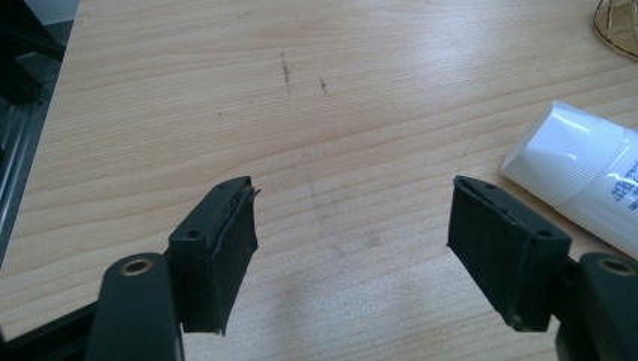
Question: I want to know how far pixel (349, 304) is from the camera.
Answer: ~13.0 cm

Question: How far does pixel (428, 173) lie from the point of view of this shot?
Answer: ~16.0 cm

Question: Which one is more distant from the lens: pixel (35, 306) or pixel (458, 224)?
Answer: pixel (35, 306)

